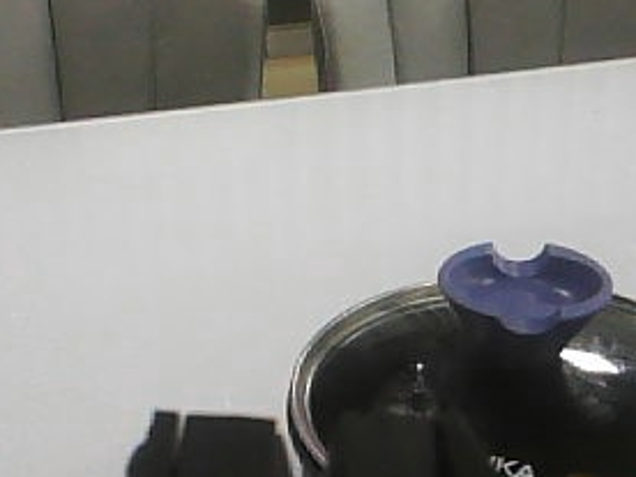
1. Which of the two, the spot at <496, 220> or the spot at <404, 67>, is further from the camera? Reply in plain English.
That's the spot at <404, 67>.
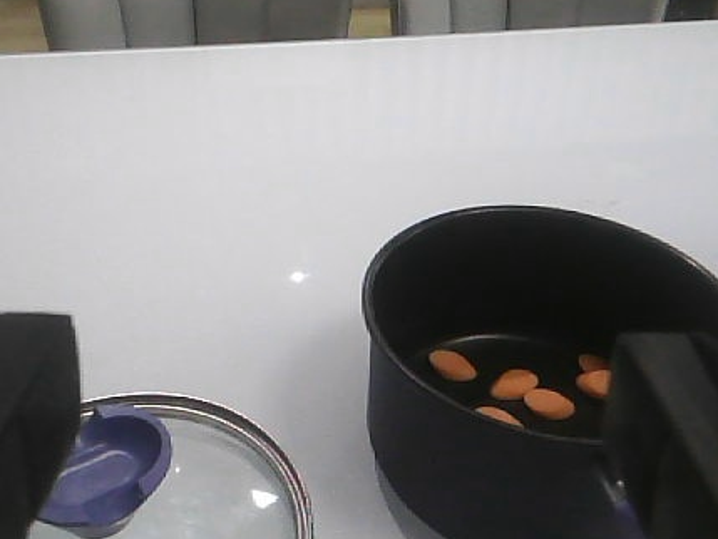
2. Which of the two, the spot at <342, 226> or the spot at <471, 4>, is further from the camera? Reply in plain English.
That's the spot at <471, 4>.
